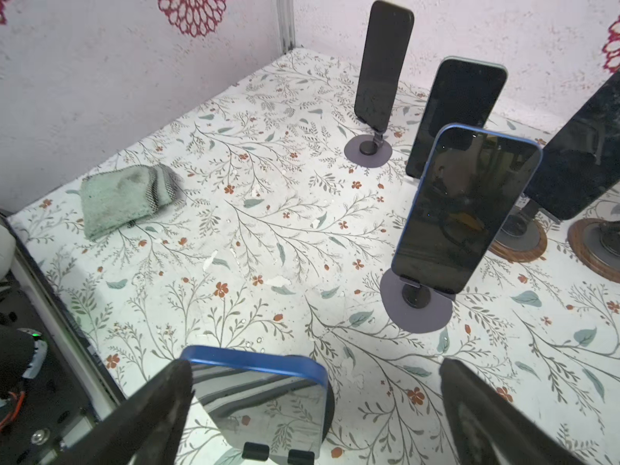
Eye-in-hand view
From where this photo was taken, how far away is point (517,32) (meters)?
Answer: 0.445 metres.
From the camera's point of view, how much farther is point (297,433) than the phone at (257,402) (meters)?
Answer: 0.026 metres.
How far away from the viewer does point (612,321) sit (meters)?
Answer: 0.285 metres.
How much more distant than point (415,291) is point (362,100) (meters)?
Answer: 0.101 metres.
Is point (326,381) located more distant from the camera compared to point (264,214)? Return a boolean.
Answer: False
